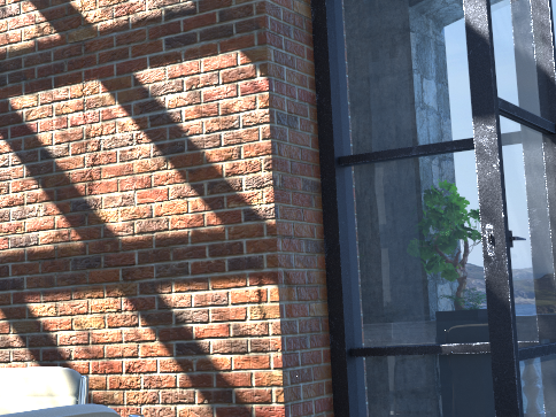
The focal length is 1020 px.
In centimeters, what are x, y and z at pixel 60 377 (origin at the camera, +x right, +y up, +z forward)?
(-57, -45, 273)

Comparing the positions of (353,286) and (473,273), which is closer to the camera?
(473,273)

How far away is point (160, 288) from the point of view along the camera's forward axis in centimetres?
438

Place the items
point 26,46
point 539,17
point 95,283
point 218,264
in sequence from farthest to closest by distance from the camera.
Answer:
point 26,46 > point 95,283 > point 218,264 > point 539,17

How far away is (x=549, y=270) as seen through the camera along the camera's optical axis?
372cm

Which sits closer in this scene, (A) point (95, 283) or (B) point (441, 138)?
(B) point (441, 138)

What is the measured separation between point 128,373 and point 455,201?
1585 millimetres

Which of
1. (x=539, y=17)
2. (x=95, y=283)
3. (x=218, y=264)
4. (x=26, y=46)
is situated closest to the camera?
(x=539, y=17)

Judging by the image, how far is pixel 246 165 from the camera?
4193mm

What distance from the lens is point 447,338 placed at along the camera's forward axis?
419cm

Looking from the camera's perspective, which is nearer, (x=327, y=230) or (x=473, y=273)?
(x=473, y=273)

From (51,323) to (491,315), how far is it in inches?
88.9

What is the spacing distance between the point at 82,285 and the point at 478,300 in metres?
1.76

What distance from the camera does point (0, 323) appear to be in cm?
486

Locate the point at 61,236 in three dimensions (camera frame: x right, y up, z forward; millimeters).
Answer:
(-987, -124, 4701)

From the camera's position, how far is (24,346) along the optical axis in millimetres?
4772

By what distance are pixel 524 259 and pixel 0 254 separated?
2580mm

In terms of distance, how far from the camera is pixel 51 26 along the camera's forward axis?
483 cm

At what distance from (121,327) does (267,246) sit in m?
0.82

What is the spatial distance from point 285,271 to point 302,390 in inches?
19.1

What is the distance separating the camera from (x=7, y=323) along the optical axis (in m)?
4.84

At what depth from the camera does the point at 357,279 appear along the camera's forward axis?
442 cm

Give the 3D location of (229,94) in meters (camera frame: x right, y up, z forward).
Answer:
(-0.20, 0.48, 4.26)
